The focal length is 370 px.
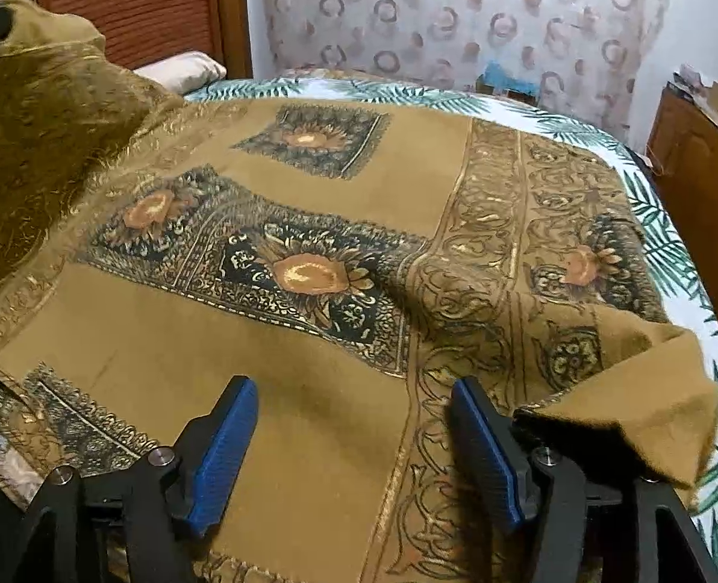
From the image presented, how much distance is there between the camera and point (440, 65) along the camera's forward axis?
1.717 metres

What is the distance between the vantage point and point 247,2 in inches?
65.00

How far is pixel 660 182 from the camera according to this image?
1.367 m

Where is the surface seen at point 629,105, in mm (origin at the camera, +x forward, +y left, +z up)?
(1401, -1412, 966)

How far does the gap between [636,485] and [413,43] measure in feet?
6.980

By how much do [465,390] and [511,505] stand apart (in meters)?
0.046

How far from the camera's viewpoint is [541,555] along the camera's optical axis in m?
0.049

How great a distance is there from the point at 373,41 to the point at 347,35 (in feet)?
0.508

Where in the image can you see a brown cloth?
(297,347)

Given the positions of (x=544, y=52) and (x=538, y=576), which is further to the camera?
(x=544, y=52)

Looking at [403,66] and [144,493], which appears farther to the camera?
[403,66]

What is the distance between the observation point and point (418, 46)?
1678 millimetres

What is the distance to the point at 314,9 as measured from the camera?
1679 mm

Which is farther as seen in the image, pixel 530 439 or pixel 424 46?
pixel 424 46

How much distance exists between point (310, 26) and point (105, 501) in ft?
7.632

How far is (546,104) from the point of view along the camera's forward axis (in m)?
1.614

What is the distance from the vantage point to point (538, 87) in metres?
1.574

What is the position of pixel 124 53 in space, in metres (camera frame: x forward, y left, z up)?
(0.764, 0.673, 0.687)
